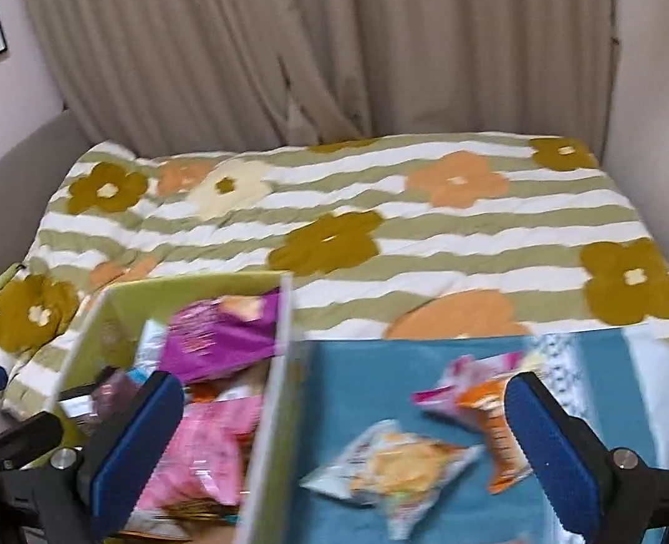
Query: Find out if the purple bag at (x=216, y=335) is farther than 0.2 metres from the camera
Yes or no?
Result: Yes
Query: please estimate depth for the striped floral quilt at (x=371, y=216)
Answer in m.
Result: 1.006 metres from the camera.
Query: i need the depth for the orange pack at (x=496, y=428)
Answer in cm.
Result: The camera is 31.9 centimetres from the orange pack at (x=496, y=428).
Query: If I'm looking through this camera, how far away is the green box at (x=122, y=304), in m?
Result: That's 0.461 metres.
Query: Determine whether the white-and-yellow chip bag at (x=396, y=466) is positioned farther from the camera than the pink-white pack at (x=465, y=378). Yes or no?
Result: No
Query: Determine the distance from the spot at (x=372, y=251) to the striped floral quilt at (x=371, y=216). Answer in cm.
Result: Just about 13.4 centimetres.
